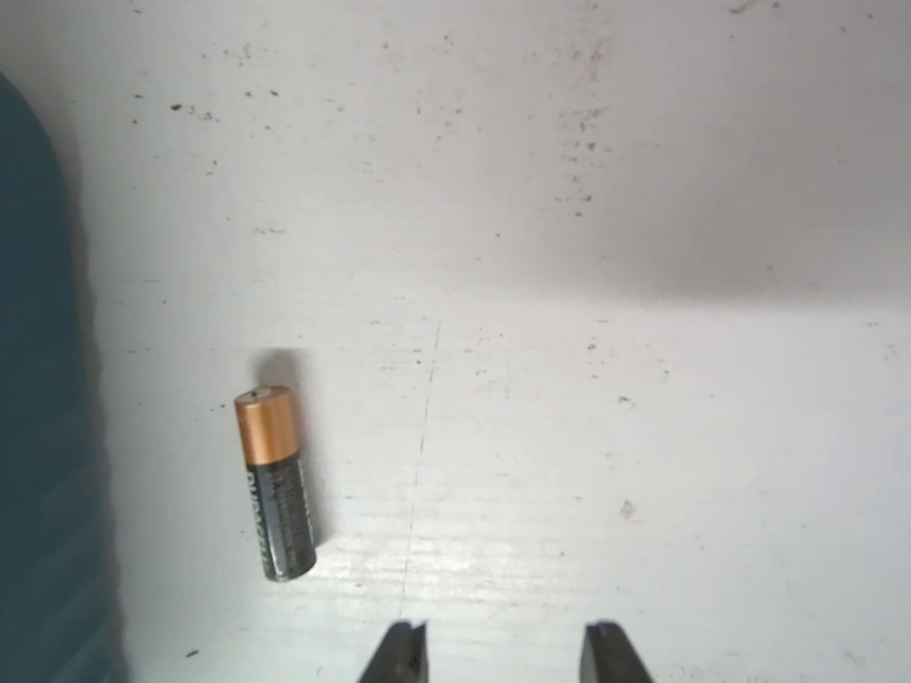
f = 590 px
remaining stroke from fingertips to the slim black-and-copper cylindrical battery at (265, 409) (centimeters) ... 6
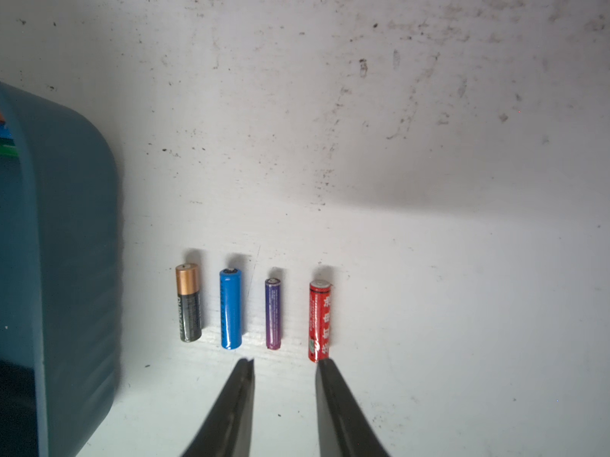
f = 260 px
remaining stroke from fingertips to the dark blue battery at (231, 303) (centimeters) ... 6
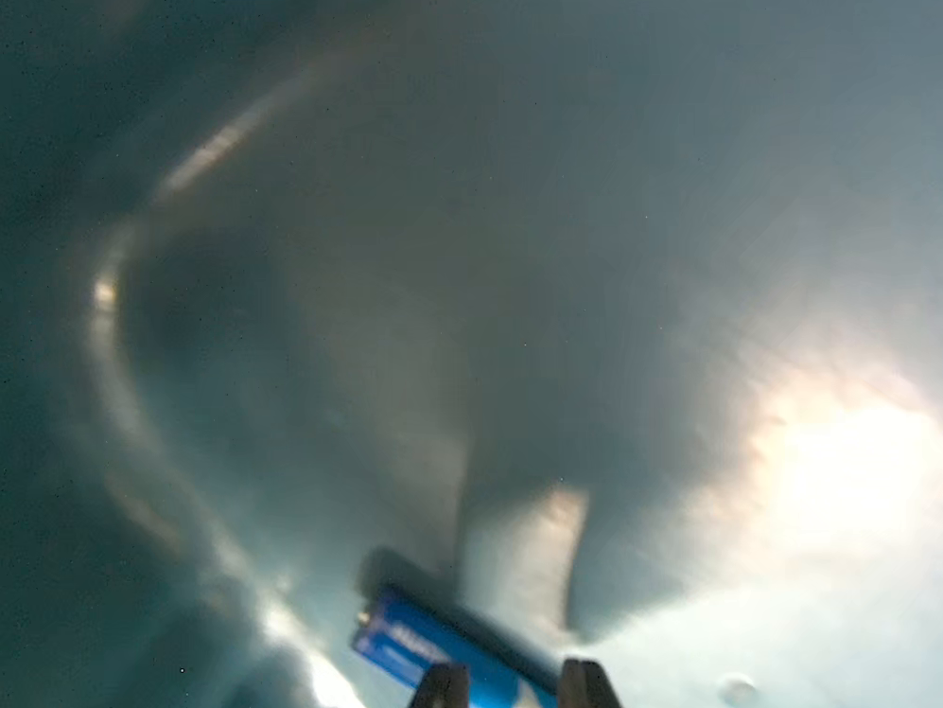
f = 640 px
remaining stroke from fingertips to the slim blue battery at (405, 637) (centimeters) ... 1
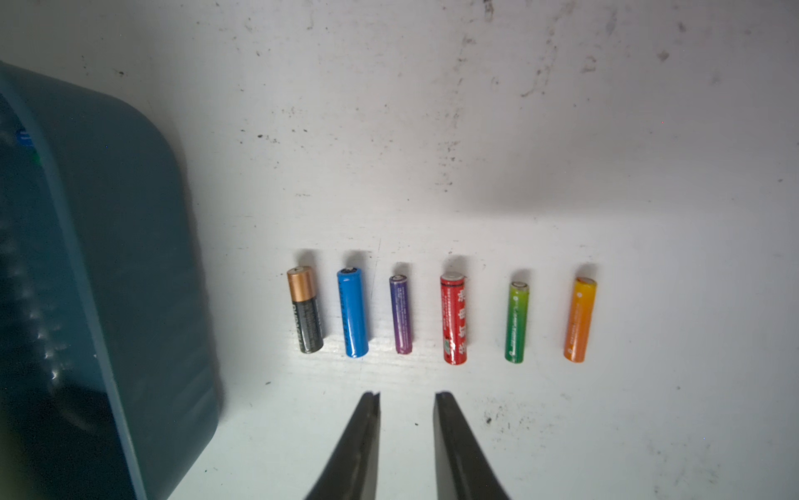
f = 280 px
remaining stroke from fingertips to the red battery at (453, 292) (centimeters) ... 6
